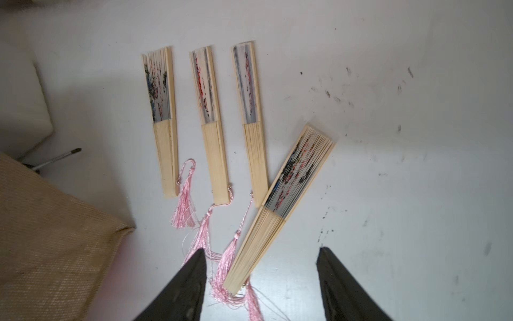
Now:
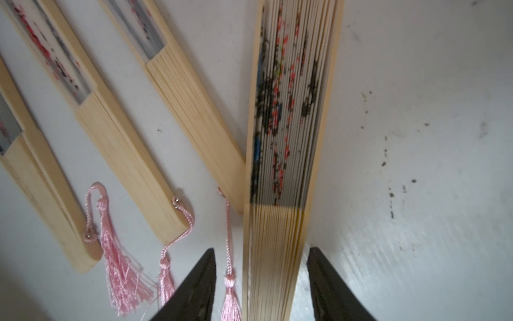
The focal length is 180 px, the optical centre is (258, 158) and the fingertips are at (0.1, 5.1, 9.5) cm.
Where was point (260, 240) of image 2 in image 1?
[260, 224]
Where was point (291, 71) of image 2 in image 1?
[302, 163]
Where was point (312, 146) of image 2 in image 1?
[298, 195]
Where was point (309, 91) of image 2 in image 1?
[305, 174]
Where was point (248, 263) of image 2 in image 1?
[248, 232]
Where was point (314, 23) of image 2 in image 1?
[317, 151]
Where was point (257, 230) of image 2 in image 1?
[261, 218]
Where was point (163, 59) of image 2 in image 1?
[253, 127]
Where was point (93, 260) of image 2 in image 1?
[175, 194]
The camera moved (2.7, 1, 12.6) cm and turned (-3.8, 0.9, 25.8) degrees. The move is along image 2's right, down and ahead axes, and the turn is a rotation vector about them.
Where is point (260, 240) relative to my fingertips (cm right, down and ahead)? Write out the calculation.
Match in image 1: (260, 224)
Lens distortion: small, but non-square pixels can throw off triangulation
Depth ≈ 10.2 cm
Right of the camera ≈ 0.1 cm
Down from the camera ≈ 4.4 cm
From the fingertips = (right, down, depth) - fingertips = (0.1, 4.4, 10.2) - (0.1, 5.1, 9.5) = (0.0, -0.7, 0.7) cm
Between the fingers? maybe
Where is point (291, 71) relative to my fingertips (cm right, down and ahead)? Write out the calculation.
Match in image 1: (302, 163)
Lens distortion: small
Without the rotation = (302, 163) rotated by (3.8, -0.9, -25.8) degrees = (294, 132)
Disparity in y = 132 - 71 = 61 px
Pixels from centre = 132 - 158 = -26 px
Depth = (focal length · move down - pixels from centre · move ahead) / disparity = (180 · 1 - (-26) · 12.6) / 61 = (180 - (-327.6)) / 61 = 507.6 / 61 = 8.3 cm
Right of the camera ≈ 1.5 cm
Down from the camera ≈ -3.7 cm
From the fingertips = (right, down, depth) - fingertips = (1.5, -3.7, 8.3) - (0.1, 5.1, 9.5) = (1.4, -8.8, -1.2) cm
Between the fingers? no
